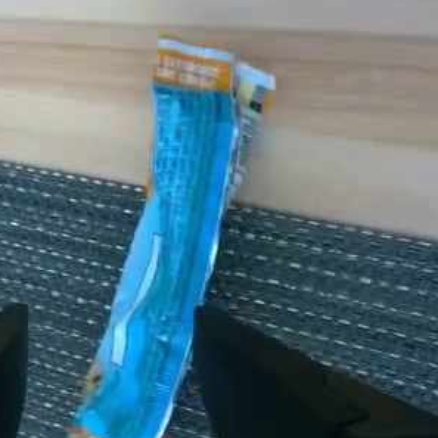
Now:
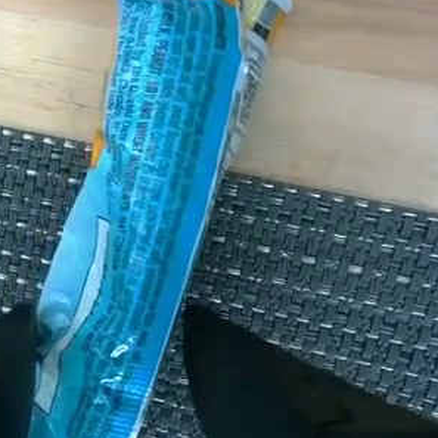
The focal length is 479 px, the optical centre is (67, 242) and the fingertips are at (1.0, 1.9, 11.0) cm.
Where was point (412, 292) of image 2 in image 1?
[410, 298]
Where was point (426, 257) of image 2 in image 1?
[421, 271]
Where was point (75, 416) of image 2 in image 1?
[141, 363]
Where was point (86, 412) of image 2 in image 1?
[147, 358]
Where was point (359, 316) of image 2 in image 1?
[370, 315]
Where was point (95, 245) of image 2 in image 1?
[151, 252]
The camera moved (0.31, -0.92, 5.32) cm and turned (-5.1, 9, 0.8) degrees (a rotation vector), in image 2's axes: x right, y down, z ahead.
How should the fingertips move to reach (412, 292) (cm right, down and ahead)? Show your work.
Match in image 1: (410, 298)
Lens distortion: small
Corrected for the turn = (410, 298) rotated by (5.1, -9, -0.8) degrees = (306, 248)
Parallax in x = 306 - 412 = -106 px
Pixels from centre = 306 - 67 = 239 px
Depth = (focal length * move right - pixels from centre * move ahead) / parallax = (479 * 0.31 - 239 * 5.32) / (-106) = (148.49 - 1271.48) / (-106) = -1122.99 / (-106) = 10.6 cm
Right of the camera = (x - centre x) * depth / focal length = (412 - 67) * 10.6 / 479 = 7.6 cm
Down from the camera = (y - centre y) * depth / focal length = (292 - 242) * 10.6 / 479 = 1.1 cm
From the fingertips = (right, down, depth) - fingertips = (7.6, 1.1, 10.6) - (1.0, 1.9, 11.0) = (6.6, -0.8, -0.4) cm
Would closing now pinch that exact spot? no
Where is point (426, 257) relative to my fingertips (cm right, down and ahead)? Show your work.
Match in image 1: (421, 271)
Lens distortion: small
Corrected for the turn = (421, 271) rotated by (5.1, -9, -0.8) degrees = (316, 224)
Parallax in x = 316 - 426 = -110 px
Pixels from centre = 316 - 67 = 249 px
Depth = (focal length * move right - pixels from centre * move ahead) / parallax = (479 * 0.31 - 249 * 5.32) / (-110) = (148.49 - 1324.68) / (-110) = -1176.19 / (-110) = 10.7 cm
Right of the camera ≈ 8.2 cm
Down from the camera ≈ 0.3 cm
From the fingertips = (right, down, depth) - fingertips = (8.2, 0.3, 10.7) - (1.0, 1.9, 11.0) = (7.2, -1.6, -0.3) cm
Would closing now pinch that exact spot? no
